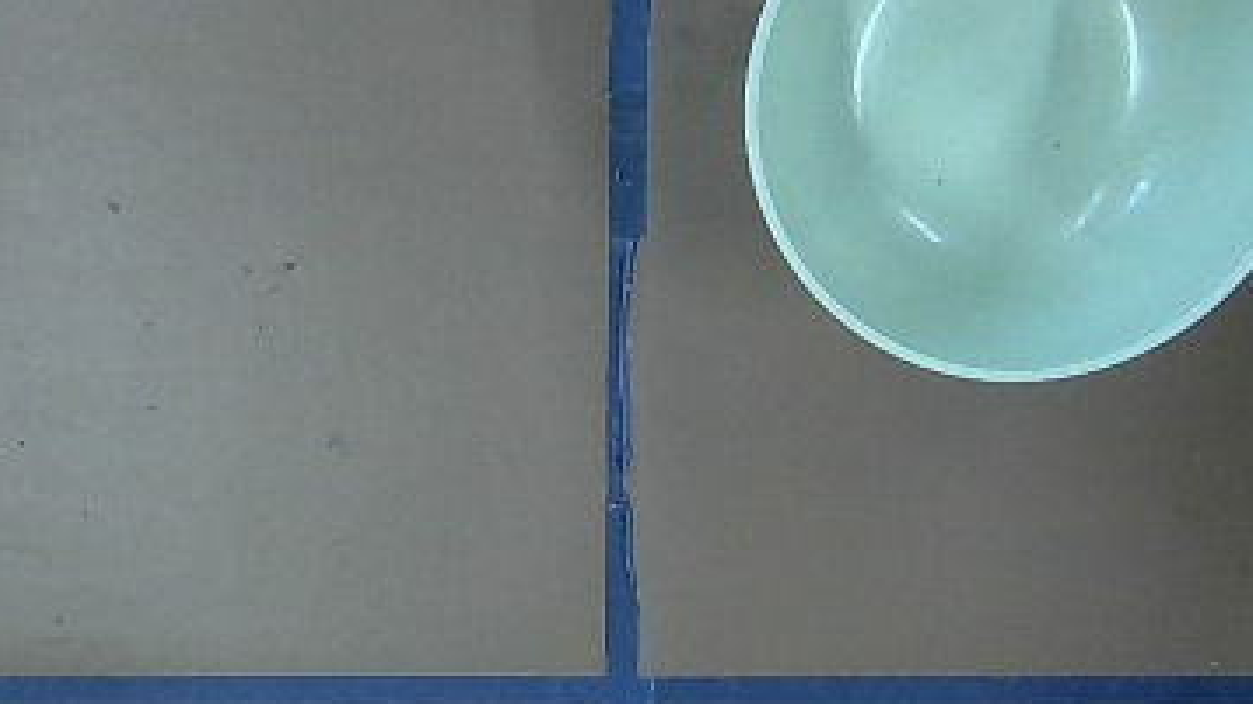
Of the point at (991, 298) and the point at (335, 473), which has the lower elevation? The point at (335, 473).
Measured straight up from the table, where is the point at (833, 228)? 3.0 centimeters.
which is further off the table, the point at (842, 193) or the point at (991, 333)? The point at (991, 333).
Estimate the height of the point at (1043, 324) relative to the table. 4.0 centimeters.
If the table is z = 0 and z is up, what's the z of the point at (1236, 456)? 0.0 centimeters.
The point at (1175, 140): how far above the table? 2.1 centimeters.
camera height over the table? 44.0 centimeters.
